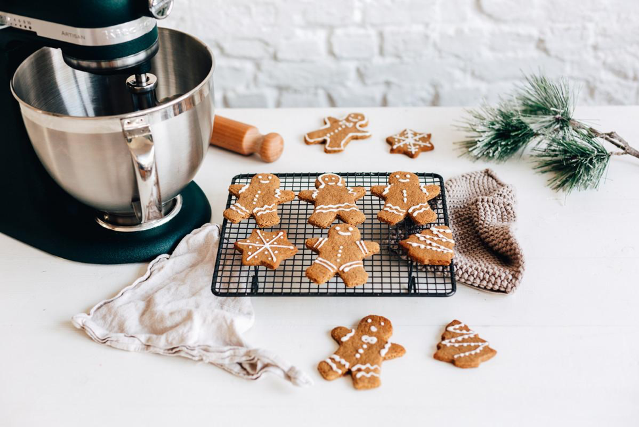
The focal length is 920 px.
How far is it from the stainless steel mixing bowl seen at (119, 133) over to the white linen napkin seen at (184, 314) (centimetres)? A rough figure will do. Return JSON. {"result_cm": 22}
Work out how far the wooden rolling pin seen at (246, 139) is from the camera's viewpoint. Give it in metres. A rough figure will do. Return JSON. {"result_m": 1.35}
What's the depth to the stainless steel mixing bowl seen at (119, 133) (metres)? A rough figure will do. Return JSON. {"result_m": 1.06}
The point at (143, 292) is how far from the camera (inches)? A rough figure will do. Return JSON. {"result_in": 44}
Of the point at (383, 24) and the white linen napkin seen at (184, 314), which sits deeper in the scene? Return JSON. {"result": "point at (383, 24)"}
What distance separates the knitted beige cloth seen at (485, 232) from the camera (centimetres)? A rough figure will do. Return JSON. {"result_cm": 118}
